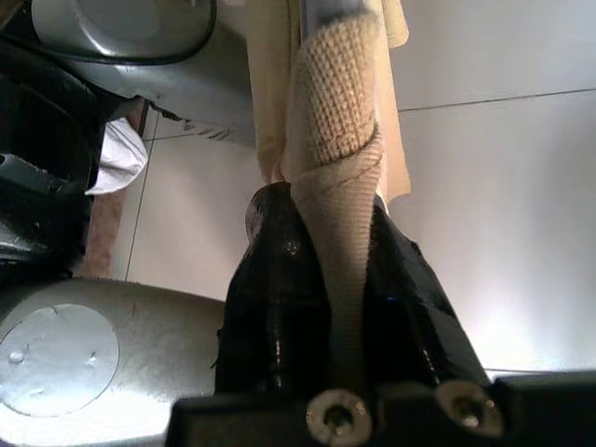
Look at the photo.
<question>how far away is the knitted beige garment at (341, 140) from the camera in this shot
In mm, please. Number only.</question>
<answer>61</answer>
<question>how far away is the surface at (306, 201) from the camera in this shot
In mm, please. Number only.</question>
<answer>64</answer>
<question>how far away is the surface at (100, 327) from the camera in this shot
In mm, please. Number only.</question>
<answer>181</answer>
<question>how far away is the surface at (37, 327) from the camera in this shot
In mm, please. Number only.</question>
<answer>173</answer>
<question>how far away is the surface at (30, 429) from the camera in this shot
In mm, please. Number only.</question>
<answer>168</answer>
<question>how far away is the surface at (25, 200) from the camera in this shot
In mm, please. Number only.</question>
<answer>196</answer>
